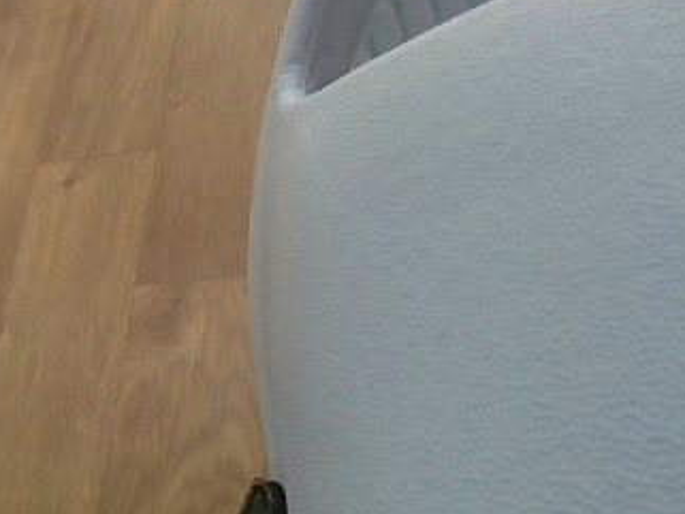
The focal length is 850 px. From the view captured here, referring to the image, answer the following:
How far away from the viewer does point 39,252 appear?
2.029ft

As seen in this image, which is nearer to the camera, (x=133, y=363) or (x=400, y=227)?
(x=400, y=227)

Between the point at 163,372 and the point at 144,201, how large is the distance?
145 mm

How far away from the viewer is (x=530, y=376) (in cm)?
6.4

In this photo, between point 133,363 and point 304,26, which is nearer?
point 304,26

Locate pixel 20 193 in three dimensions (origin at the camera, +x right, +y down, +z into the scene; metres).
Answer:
(-0.256, -0.052, 0.656)

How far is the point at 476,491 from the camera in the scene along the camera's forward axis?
65 mm

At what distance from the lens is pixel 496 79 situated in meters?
0.073

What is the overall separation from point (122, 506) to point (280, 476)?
44.9 centimetres

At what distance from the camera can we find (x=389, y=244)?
7.3cm

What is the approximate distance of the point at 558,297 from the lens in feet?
0.212

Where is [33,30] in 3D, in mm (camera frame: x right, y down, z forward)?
(-278, -204, 752)

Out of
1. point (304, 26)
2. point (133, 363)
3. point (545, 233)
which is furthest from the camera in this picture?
point (133, 363)

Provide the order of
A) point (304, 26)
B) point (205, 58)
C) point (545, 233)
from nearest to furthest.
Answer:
point (545, 233), point (304, 26), point (205, 58)

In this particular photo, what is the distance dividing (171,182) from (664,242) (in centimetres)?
58.1

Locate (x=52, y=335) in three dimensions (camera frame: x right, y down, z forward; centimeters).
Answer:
(-20.3, 5.5, 57.4)

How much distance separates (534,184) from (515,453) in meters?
0.020

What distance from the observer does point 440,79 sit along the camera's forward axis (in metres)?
0.076

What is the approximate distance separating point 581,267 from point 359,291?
0.019 meters

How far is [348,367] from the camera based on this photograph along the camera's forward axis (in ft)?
0.242

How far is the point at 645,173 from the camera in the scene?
0.065m

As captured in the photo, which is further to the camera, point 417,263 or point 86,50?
point 86,50
